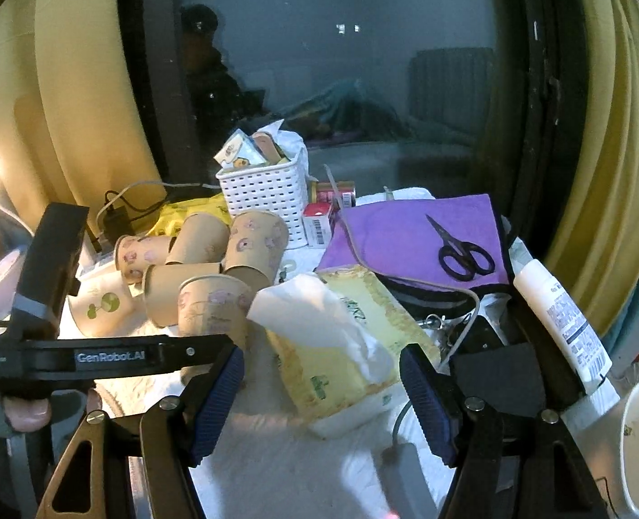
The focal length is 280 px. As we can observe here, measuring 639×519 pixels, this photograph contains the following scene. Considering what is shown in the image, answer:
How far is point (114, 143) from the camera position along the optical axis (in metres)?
0.31

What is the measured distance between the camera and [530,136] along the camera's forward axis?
0.54 m

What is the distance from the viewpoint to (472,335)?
0.19 metres

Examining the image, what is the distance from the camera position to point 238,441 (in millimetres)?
167

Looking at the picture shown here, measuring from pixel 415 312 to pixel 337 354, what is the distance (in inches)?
4.21

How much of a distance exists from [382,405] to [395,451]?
0.111 feet

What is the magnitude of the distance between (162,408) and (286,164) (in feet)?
0.93

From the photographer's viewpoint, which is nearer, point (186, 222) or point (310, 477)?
point (310, 477)

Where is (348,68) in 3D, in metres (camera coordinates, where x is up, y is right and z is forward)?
(0.376, 0.056, 0.453)

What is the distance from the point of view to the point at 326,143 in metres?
0.53

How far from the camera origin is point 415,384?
0.09 metres

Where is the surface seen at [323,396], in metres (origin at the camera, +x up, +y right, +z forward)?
(-0.078, 0.002, 0.145)

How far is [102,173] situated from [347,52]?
19.22 inches

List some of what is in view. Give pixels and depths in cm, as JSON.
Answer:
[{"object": "purple cloth", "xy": [415, 236], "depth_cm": 29.3}, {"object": "yellow tissue pack", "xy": [338, 339], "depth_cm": 16.3}, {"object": "white bottle", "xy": [560, 321], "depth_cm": 14.6}]

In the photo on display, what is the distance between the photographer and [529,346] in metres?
0.16

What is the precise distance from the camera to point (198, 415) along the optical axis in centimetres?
6.8

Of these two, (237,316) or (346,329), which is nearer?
(346,329)

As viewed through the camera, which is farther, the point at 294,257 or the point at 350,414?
the point at 294,257
